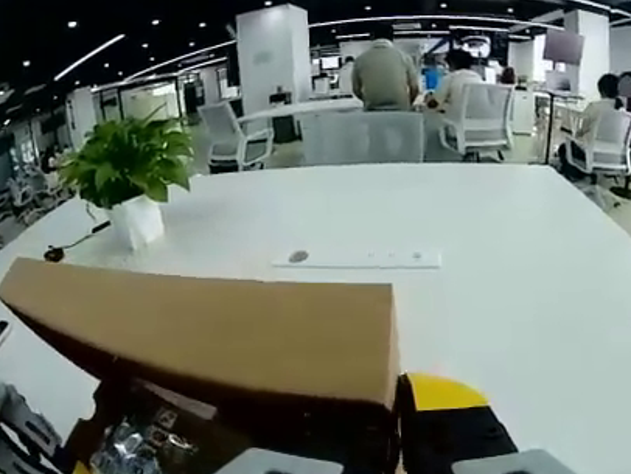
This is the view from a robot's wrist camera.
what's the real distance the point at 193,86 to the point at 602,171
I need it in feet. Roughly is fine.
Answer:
21 feet
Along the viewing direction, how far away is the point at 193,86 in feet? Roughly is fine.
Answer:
18 feet
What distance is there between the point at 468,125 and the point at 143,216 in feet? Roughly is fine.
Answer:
7 feet
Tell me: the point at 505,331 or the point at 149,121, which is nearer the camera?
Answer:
The point at 505,331
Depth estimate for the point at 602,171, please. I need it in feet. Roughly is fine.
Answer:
6 feet
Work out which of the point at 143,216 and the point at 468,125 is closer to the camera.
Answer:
The point at 143,216
